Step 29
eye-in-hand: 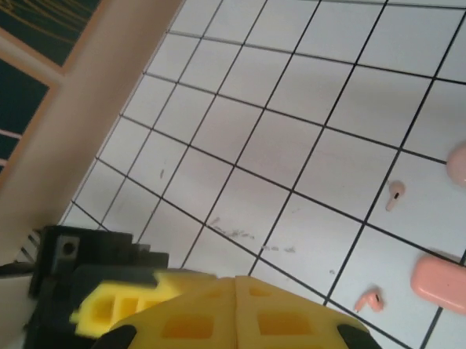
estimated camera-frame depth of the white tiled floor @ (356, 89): 0.426 m
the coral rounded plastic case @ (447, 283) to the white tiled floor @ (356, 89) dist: 0.259 m
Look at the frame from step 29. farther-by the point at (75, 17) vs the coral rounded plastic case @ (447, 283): 0.261 m
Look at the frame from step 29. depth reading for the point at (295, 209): 0.412 m
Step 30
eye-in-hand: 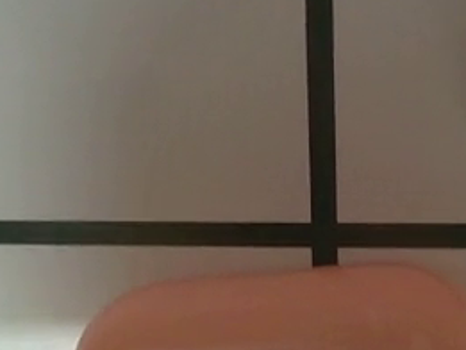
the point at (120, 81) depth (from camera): 0.108 m
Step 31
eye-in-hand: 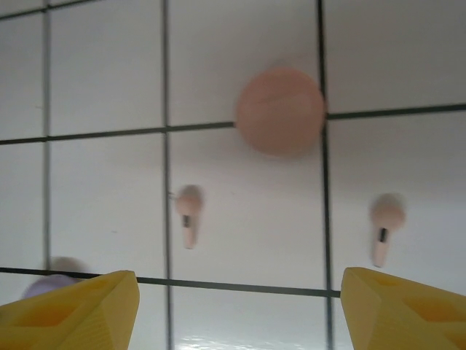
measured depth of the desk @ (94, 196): 0.203 m
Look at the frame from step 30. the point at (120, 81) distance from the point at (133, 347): 0.039 m
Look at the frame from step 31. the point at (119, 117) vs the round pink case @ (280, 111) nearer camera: The round pink case @ (280, 111)
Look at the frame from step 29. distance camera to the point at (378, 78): 0.417 m
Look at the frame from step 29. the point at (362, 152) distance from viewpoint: 0.396 m
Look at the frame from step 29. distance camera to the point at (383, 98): 0.406 m
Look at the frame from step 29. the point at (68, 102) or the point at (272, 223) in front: The point at (272, 223)
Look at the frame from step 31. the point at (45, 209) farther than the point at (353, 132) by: 0.054 m
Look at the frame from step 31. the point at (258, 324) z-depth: 0.171 m
